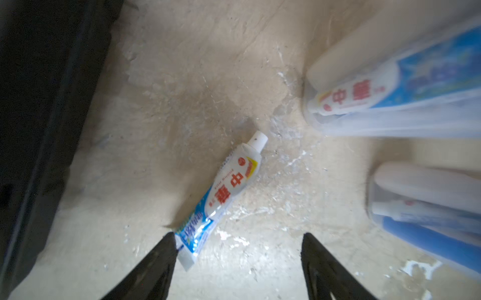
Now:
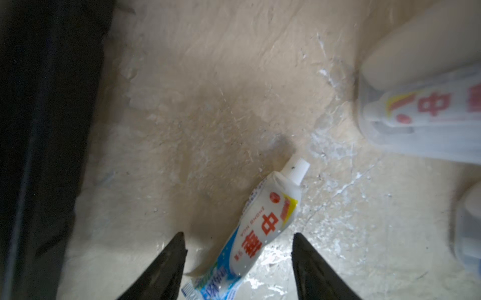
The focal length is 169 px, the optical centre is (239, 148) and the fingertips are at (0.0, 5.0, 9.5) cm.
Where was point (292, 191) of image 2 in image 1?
[254, 156]
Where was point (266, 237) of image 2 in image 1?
[233, 189]
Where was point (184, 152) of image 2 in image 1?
[171, 123]
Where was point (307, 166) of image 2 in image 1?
[265, 139]
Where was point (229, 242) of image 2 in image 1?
[205, 195]
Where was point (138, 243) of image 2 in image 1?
[126, 198]
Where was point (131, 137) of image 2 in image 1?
[127, 107]
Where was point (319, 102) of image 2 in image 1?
[277, 95]
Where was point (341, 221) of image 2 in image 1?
[291, 186]
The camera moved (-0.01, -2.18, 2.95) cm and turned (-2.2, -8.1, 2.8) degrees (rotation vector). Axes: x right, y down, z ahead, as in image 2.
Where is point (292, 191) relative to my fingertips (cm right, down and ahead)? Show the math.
In image 1: (254, 156)
Lens distortion: small
Without the rotation = (254, 156) rotated by (2.2, 8.1, -2.8) degrees = (279, 148)
Shift in y = 148 - 191 = -43 px
Pixels from centre = 148 - 148 = 0 px
Depth = (focal length · move down - pixels from centre · move ahead) / shift = (169 · (-2.18) - 0 · 2.95) / (-43) = (-368.42 - 0) / (-43) = -368.42 / (-43) = 8.6 cm
Right of the camera = (x - centre x) · depth / focal length = (292 - 239) · 8.6 / 169 = 2.7 cm
Down from the camera = (y - centre y) · depth / focal length = (191 - 148) · 8.6 / 169 = 2.2 cm
Offset = (right, down, depth) - fingertips = (2.7, 2.2, 8.6) - (0.0, 5.0, 9.5) = (2.7, -2.8, -0.9) cm
Is that point where the fingertips would close? no
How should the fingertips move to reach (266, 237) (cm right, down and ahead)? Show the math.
In image 1: (233, 189)
Lens distortion: small
Without the rotation = (233, 189) rotated by (2.2, 8.1, -2.8) degrees = (259, 182)
Shift in y = 182 - 237 = -55 px
Pixels from centre = 182 - 148 = 34 px
Depth = (focal length · move down - pixels from centre · move ahead) / shift = (169 · (-2.18) - 34 · 2.95) / (-55) = (-368.42 - 100.3) / (-55) = -468.72 / (-55) = 8.5 cm
Right of the camera ≈ 1.4 cm
Down from the camera ≈ 4.2 cm
Offset = (right, down, depth) - fingertips = (1.4, 4.2, 8.5) - (0.0, 5.0, 9.5) = (1.4, -0.8, -1.0) cm
Is that point where the fingertips would close? maybe
